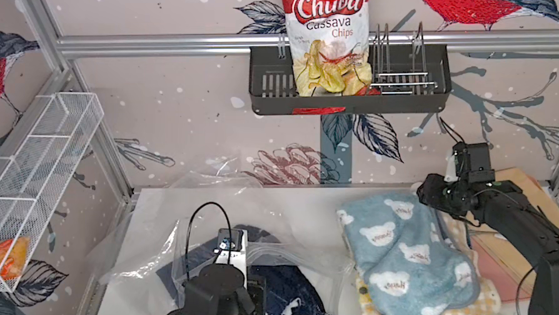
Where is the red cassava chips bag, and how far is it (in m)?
(325, 5), 0.831 m
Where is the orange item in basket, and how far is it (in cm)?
(10, 257), 68.0 cm
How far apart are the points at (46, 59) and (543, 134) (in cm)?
118.9
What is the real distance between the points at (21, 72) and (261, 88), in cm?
45.7
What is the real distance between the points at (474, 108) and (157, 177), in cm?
85.4
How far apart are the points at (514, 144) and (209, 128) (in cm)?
80.0
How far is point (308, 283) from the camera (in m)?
1.017
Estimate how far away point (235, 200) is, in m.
1.211
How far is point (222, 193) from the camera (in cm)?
122.1
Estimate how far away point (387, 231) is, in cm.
95.2
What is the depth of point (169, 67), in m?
1.028
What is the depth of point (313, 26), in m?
0.840
